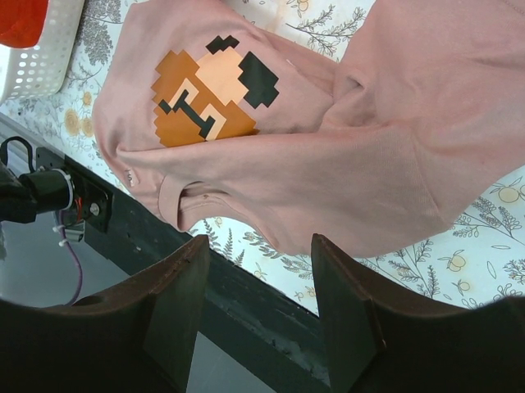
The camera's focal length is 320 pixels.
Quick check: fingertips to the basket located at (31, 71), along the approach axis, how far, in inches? 11.8 inches
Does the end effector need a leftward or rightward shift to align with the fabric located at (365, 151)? right
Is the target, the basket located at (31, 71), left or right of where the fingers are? left
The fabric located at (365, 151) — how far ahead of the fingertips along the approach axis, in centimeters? 6.3 centimeters
